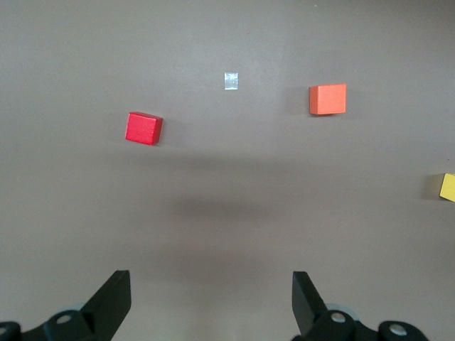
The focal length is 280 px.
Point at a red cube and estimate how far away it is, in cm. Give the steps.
Location: (143, 129)
Endpoints: (127, 125), (160, 132)
Apparent size = sqrt((160 - 127)**2 + (132 - 125)**2) = 34 px
True size ~ 5.9 cm
Distance from the camera = focal length * true size / apparent size = 280 * 5.9 / 34 = 48.6 cm
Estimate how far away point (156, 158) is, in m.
0.54
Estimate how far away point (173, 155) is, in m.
0.54
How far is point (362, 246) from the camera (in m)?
0.59
